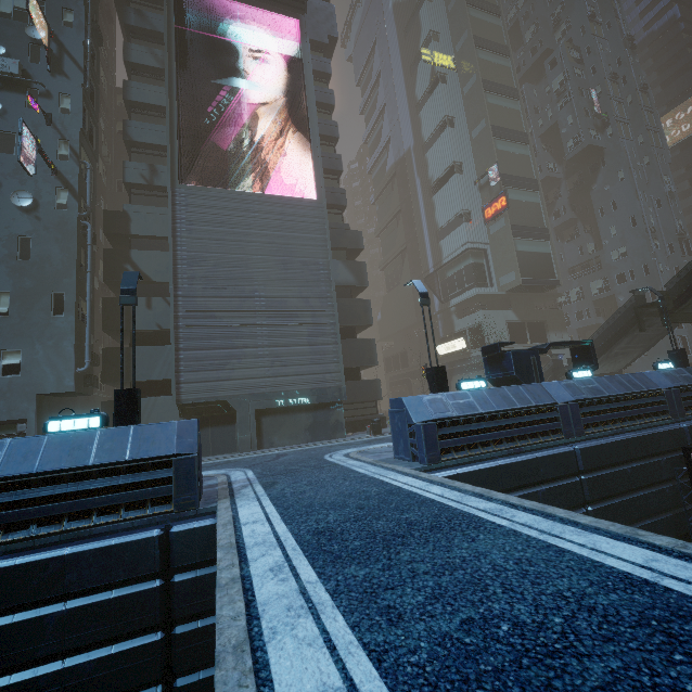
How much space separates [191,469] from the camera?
7909 millimetres

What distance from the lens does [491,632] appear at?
111 inches

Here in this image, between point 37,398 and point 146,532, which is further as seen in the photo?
point 37,398

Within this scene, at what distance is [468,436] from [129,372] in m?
18.6

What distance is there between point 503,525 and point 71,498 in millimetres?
8349

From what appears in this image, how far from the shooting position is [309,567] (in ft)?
14.2

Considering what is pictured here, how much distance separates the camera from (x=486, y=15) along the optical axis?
1671 inches

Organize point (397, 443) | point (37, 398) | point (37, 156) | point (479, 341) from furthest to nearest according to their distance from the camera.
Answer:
1. point (479, 341)
2. point (37, 156)
3. point (37, 398)
4. point (397, 443)

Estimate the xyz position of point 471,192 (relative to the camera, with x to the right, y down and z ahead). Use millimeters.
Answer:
(14257, -17451, 39424)

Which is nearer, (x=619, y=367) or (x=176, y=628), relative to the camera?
(x=176, y=628)

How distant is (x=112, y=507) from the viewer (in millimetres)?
7480

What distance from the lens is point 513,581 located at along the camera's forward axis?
11.6 feet

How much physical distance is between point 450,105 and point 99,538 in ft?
164

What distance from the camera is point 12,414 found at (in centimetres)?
1653

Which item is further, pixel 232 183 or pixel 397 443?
pixel 232 183

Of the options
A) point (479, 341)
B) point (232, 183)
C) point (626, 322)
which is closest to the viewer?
point (626, 322)

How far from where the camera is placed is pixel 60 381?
685 inches

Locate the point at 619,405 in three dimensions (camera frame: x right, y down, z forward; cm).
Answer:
(1037, 223, 1313)

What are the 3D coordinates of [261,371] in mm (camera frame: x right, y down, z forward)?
(-4678, 1416, 19362)

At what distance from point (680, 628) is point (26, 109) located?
30.4 m

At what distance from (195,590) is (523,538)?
651cm

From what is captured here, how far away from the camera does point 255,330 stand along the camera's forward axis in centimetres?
1969

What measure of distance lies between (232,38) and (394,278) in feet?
118
